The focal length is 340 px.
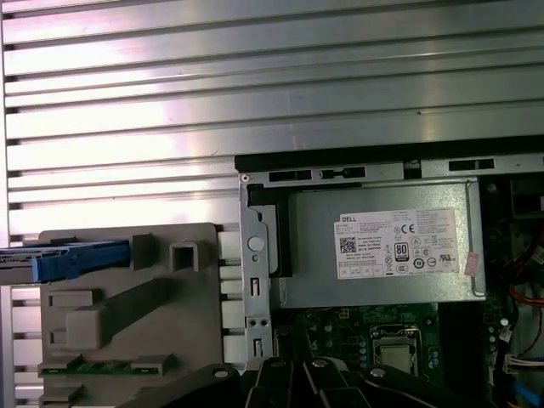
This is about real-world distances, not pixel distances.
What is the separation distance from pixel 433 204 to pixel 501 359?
0.216 metres

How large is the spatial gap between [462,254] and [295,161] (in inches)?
4.80

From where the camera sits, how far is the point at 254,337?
208 mm

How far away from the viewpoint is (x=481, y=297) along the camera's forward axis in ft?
0.693

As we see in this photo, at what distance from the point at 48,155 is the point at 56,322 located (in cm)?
20.1

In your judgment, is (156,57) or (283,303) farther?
(156,57)

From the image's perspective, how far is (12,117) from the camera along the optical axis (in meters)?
0.415

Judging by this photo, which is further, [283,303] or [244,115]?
[244,115]

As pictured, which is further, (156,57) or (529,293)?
(156,57)

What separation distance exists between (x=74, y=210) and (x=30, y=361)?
192mm

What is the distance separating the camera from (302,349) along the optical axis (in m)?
0.130

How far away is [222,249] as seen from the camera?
1.268 feet

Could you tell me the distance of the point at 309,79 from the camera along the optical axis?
383 mm

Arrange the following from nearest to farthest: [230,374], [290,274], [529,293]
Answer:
[230,374] < [290,274] < [529,293]

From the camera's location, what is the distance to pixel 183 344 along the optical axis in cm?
38.1

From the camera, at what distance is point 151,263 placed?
38.4 cm

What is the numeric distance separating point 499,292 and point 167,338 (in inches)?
14.19

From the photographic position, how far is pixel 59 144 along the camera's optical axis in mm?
409

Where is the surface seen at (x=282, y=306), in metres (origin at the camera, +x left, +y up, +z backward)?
(-0.007, -0.065, -0.222)

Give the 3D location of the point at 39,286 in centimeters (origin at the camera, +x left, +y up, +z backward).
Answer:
(28.5, -9.6, -40.7)

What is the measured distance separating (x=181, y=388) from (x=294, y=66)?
36.5 centimetres

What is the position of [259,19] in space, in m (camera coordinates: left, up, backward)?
(0.015, 0.220, -0.389)

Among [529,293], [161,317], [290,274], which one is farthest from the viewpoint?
[161,317]
